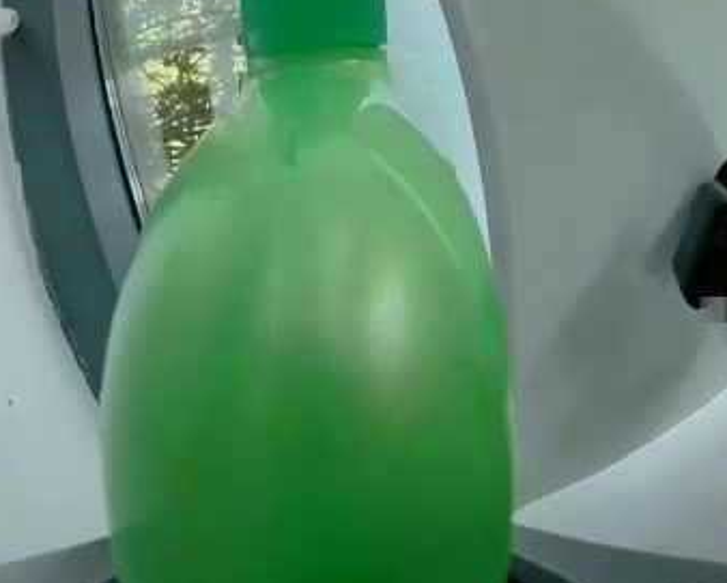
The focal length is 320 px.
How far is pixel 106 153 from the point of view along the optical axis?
19.9 centimetres

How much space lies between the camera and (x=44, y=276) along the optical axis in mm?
157

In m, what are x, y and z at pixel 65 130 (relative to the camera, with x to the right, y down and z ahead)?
(-0.193, -0.119, 0.163)

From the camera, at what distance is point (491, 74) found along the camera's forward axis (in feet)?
0.822

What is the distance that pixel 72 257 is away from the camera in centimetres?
16.8

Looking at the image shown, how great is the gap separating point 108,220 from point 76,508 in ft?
0.611

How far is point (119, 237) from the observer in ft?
0.646

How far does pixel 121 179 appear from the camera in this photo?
216 mm

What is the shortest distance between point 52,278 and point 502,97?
0.362 m

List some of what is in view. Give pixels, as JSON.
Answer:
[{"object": "bottle", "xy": [308, 429]}]

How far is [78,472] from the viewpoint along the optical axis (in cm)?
12.9

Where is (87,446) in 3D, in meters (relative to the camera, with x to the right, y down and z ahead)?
(-0.172, 0.090, 0.145)

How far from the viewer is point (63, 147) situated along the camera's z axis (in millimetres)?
163
